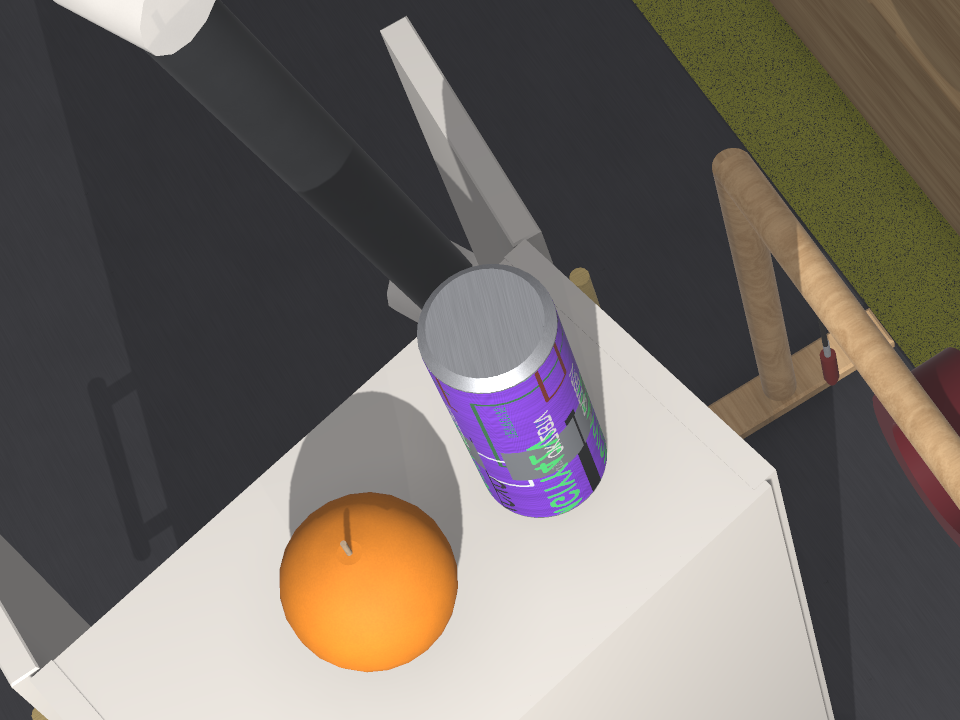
1. quick q: the can at [513, 389] under 0.6 metres from the cam? Write 1 for yes and 0 for no.
0
2. Find which of the plug at [829, 365] and the spot at pixel [673, 307] lies farther from the camera.
That's the spot at pixel [673, 307].
3. what is distance of the spot at pixel [764, 395] to the camera
The camera is 1.74 metres from the spot at pixel [764, 395].
4. Work out which of the spot at pixel [150, 615] and the spot at pixel [877, 296] is closer to the camera.
Pretty sure it's the spot at pixel [150, 615].
5. Relative to the camera, is the spot at pixel [497, 395] farther off than the spot at pixel [756, 351]? Write 1 for yes and 0 for no.
0
6. How far does the can at [513, 389] sit from the plug at [829, 365]?
Roughly 0.60 metres in a straight line.
7. How far are the spot at pixel [673, 307] and the spot at pixel [756, 351] from each other?
It's about 0.13 metres.
8. what is distance of the spot at pixel [760, 639] to the camera
It's 1.19 metres away.
